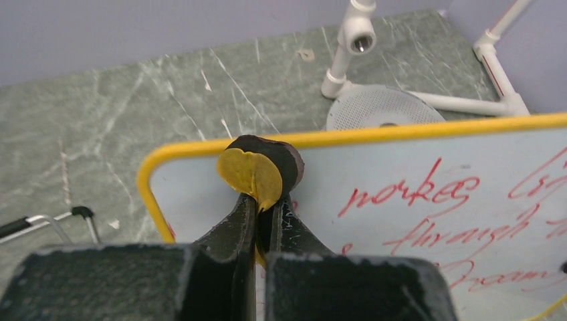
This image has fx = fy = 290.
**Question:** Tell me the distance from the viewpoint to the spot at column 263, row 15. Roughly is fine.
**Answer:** That's 0.53 metres.

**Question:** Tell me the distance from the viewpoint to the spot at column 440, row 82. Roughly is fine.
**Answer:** That's 0.58 metres.

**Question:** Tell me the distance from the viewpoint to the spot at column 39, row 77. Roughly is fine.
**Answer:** That's 0.44 metres.

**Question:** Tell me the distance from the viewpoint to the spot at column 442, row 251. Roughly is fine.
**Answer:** That's 0.21 metres.

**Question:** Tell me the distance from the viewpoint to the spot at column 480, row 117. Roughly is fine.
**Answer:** That's 0.55 metres.

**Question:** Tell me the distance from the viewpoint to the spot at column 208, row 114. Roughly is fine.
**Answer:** That's 0.46 metres.

